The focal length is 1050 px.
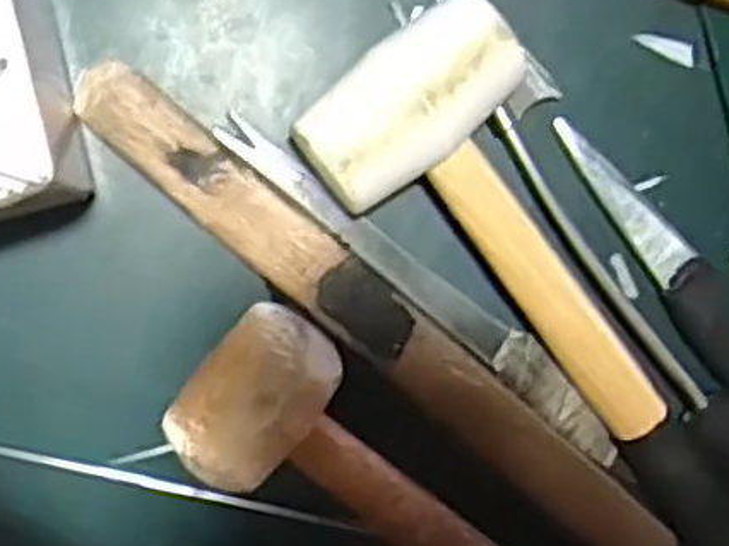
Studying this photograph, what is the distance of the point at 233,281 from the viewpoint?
38.9 centimetres

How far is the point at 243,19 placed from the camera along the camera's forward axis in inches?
15.38

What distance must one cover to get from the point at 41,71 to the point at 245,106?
0.073 metres

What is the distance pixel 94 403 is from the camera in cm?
39.1

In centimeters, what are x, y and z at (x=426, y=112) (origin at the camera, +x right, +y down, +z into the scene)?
(2.1, -5.4, 35.2)

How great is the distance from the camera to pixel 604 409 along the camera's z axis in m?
0.395

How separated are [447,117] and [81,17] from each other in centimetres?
13.8

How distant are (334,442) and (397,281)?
6.4cm

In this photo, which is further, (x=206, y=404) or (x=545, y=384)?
(x=545, y=384)

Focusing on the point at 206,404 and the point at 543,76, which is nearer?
the point at 206,404

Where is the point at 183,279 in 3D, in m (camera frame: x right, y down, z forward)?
(-0.067, 0.003, 0.389)

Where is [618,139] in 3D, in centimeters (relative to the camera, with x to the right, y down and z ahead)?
(9.8, -5.2, 40.8)

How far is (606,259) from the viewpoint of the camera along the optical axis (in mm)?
410

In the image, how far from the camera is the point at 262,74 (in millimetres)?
389

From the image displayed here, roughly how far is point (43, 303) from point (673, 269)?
0.239 meters

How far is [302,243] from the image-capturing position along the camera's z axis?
37.5 cm

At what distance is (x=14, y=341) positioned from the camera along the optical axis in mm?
388

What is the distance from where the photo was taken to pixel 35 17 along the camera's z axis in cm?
37.9

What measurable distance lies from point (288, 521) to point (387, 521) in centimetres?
4.1

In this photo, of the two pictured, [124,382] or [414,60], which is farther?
[124,382]

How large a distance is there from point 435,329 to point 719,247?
0.119 m
